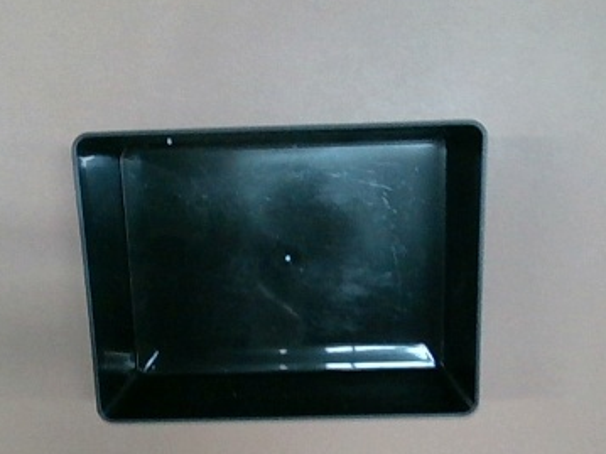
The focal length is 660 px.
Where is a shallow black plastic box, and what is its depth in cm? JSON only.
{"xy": [279, 270], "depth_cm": 62.8}
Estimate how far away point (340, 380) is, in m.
0.625
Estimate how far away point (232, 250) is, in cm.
62.6
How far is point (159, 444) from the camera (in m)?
0.674
